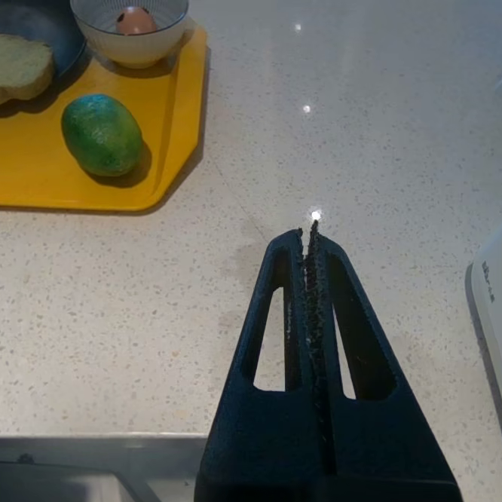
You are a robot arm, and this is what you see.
Input: gripper aperture needed for the lime? Use centimeters.
Output: 5.9 cm
